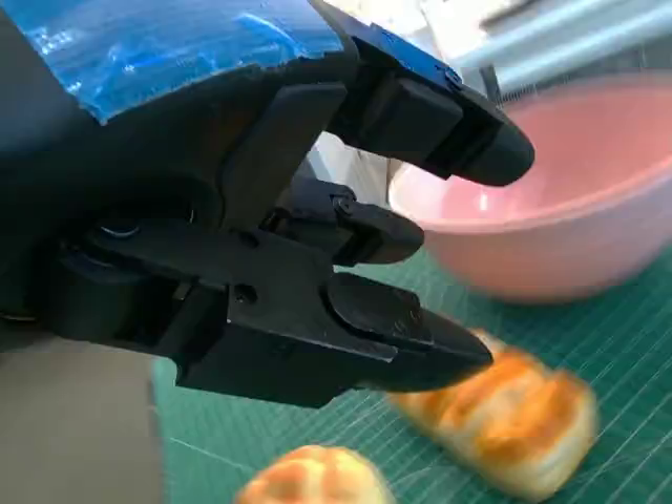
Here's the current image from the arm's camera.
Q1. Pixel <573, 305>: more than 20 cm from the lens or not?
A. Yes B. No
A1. A.

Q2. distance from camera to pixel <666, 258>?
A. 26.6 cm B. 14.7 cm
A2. A.

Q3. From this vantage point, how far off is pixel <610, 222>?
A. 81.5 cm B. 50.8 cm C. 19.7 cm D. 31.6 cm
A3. C.

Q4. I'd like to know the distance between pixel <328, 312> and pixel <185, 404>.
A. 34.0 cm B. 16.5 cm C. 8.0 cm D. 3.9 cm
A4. A.

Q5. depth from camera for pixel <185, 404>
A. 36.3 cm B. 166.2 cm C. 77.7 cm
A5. A.

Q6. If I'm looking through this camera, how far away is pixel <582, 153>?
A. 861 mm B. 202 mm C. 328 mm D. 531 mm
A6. C.

